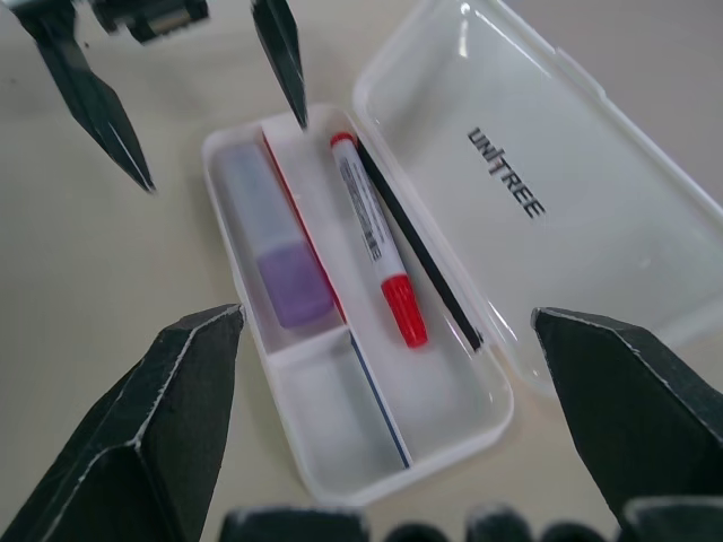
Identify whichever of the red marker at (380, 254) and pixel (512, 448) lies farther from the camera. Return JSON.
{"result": "red marker at (380, 254)"}
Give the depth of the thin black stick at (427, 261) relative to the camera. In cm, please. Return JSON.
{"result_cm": 21.4}
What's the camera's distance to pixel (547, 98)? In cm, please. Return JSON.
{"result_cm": 19.0}
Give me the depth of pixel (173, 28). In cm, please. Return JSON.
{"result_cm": 20.7}
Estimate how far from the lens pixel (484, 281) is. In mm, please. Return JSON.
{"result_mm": 203}
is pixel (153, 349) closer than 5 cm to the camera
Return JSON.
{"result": false}
